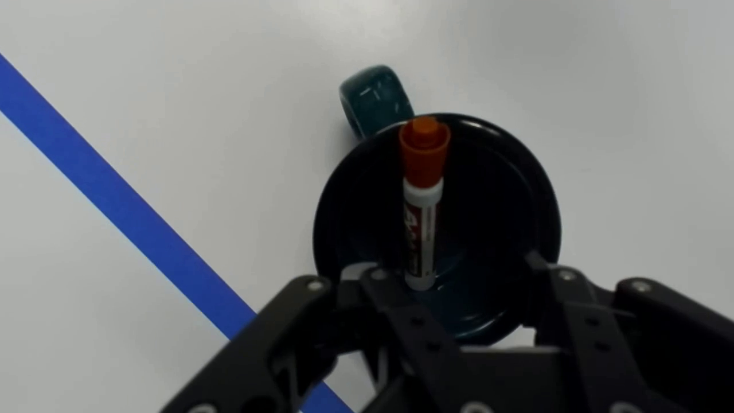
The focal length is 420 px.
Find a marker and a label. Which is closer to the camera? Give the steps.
Marker: pixel (424, 133), depth ~ 15.1 cm
Label: pixel (419, 218), depth ~ 18.7 cm
Comparison: 15.1 < 18.7
Answer: marker
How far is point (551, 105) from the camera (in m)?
0.26
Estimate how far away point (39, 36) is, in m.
0.24
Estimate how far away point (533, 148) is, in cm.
25.9
